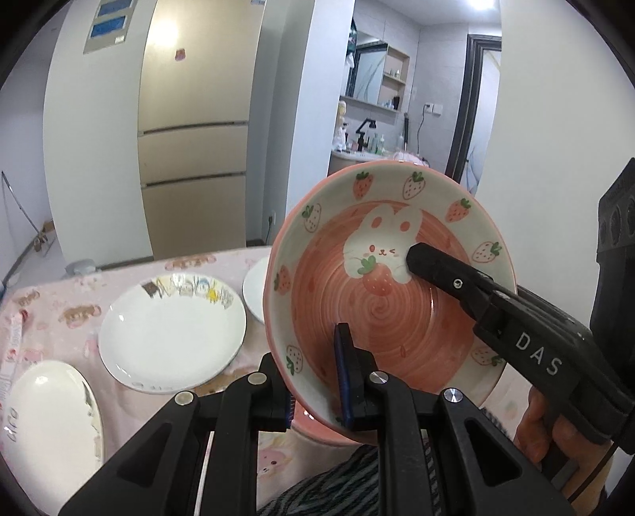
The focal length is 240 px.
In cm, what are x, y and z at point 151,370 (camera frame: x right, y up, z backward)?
(-19.1, -11.8, -21.5)

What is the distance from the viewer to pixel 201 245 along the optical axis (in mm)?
1153

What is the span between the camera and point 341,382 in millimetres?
82

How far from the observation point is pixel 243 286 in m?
0.328

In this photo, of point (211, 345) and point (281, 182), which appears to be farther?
point (281, 182)

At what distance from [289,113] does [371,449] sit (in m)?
1.397

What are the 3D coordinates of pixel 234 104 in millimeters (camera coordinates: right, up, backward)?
(-363, 719, -852)

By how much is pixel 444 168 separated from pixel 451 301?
193.0 centimetres

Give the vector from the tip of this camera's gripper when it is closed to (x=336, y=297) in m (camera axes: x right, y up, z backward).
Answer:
(0.011, 0.018, -0.003)

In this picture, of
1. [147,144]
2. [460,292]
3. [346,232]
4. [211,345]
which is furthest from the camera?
[147,144]

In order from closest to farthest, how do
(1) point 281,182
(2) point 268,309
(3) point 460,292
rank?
(2) point 268,309
(3) point 460,292
(1) point 281,182

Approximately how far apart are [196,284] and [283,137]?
1.198 meters

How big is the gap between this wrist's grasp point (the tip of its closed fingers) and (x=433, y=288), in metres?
0.076

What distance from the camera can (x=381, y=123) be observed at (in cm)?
171.2

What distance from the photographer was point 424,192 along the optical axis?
0.112 meters

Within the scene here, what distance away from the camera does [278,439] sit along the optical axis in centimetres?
18.8

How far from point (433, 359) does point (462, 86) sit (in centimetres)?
208.2

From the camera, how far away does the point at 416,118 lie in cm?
169.0

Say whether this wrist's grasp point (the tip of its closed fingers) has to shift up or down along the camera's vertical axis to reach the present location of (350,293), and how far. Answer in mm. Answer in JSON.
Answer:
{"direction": "up", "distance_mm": 20}

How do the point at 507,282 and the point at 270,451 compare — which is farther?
the point at 270,451

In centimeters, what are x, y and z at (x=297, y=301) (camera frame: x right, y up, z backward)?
(-0.9, -1.5, -10.7)

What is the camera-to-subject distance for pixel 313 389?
0.280ft

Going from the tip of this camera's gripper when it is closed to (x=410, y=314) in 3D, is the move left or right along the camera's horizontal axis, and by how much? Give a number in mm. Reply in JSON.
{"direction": "right", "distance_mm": 57}

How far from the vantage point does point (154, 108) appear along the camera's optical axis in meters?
0.689

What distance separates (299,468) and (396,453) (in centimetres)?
18.6

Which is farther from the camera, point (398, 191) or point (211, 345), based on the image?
point (211, 345)

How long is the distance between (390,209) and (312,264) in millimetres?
51
